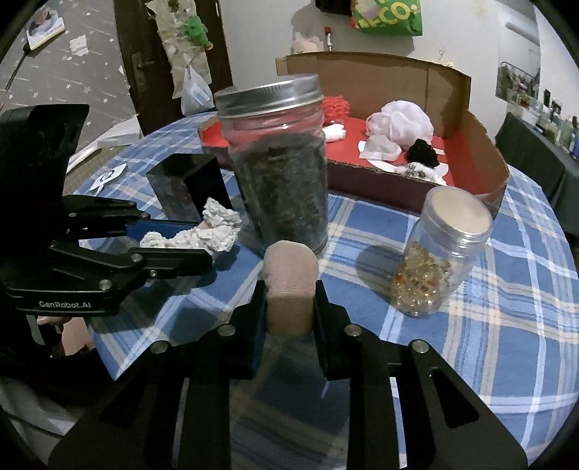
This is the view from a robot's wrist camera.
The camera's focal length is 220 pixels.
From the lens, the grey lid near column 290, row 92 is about 8.2cm away.
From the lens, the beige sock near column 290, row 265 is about 10.9cm away.
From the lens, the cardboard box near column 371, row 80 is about 32.1cm away.
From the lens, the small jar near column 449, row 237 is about 8.1cm away.
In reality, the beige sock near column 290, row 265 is 2.2cm wide.
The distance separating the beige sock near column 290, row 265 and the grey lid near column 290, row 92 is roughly 8.1cm.
